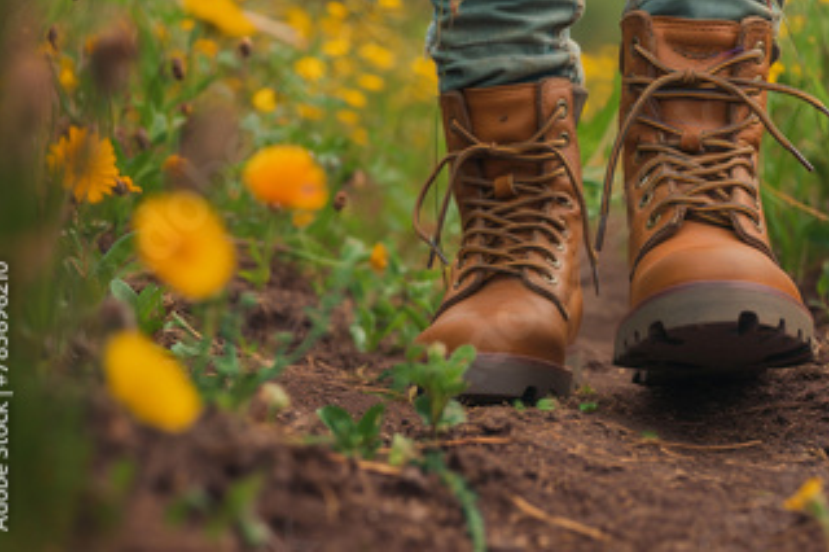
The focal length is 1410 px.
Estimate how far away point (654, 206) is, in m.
0.846
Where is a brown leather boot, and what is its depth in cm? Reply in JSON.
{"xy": [700, 200], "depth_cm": 83.2}
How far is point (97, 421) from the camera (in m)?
0.507
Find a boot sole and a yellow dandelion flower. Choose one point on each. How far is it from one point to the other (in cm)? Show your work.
Boot sole: at (713, 333), depth ≈ 75.8 cm
Yellow dandelion flower: at (185, 244), depth ≈ 53.3 cm
Gap in the image plane ≈ 22.2 cm
Depth gap = 75.8 - 53.3 = 22.5 cm
Straight-line distance = sqrt(gap in the image plane^2 + depth gap^2) = sqrt(22.2^2 + 22.5^2) = 31.6 cm
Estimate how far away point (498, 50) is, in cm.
84.7
